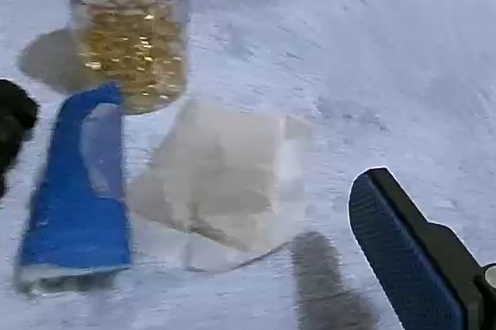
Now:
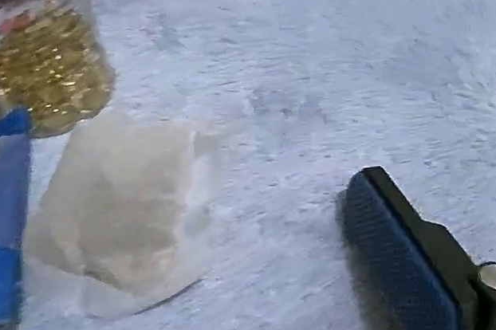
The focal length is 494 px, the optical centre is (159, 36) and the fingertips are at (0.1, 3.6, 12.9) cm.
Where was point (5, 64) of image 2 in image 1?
[99, 42]
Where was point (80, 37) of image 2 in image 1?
[174, 30]
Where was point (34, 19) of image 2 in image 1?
[137, 6]
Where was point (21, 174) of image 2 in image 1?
[116, 142]
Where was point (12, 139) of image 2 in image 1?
[112, 107]
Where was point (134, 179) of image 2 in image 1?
[242, 150]
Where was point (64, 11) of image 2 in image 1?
[167, 5]
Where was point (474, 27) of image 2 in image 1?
[492, 74]
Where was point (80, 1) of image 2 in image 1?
[181, 0]
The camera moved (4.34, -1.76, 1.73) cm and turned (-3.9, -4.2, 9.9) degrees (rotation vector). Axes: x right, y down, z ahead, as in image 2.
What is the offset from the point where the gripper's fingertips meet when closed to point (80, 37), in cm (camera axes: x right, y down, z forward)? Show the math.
Same point in image 1: (174, 30)
Lens distortion: small
Without the rotation = (174, 30) rotated by (3.9, 4.2, -9.9) degrees = (206, -9)
Disparity in x = 206 - 80 = 126 px
Pixels from centre = 206 - 159 = 47 px
Depth = (focal length * move right - pixels from centre * move ahead) / disparity = (494 * 4.34 - 47 * 1.73) / 126 = (2143.96 - 81.31) / 126 = 2062.65 / 126 = 16.4 cm
Right of the camera = (x - centre x) * depth / focal length = (80 - 159) * 16.4 / 494 = -2.6 cm
Down from the camera = (y - centre y) * depth / focal length = (37 - 36) * 16.4 / 494 = 0.0 cm
Offset = (right, down, depth) - fingertips = (-2.6, 0.0, 16.4) - (0.1, 3.6, 12.9) = (-2.7, -3.6, 3.5) cm
Would closing now pinch that exact spot? no
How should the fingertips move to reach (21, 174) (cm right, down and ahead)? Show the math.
Same point in image 1: (116, 142)
Lens distortion: noticeable, but triangulation still works here
Without the rotation = (116, 142) rotated by (3.9, 4.2, -9.9) degrees = (168, 110)
Disparity in x = 168 - 21 = 147 px
Pixels from centre = 168 - 159 = 9 px
Depth = (focal length * move right - pixels from centre * move ahead) / disparity = (494 * 4.34 - 9 * 1.73) / 147 = (2143.96 - 15.57) / 147 = 2128.39 / 147 = 14.5 cm
Right of the camera: about -4.3 cm
Down from the camera: about 4.3 cm
Offset = (right, down, depth) - fingertips = (-4.3, 4.3, 14.5) - (0.1, 3.6, 12.9) = (-4.4, 0.7, 1.6) cm
Would closing now pinch that exact spot? maybe
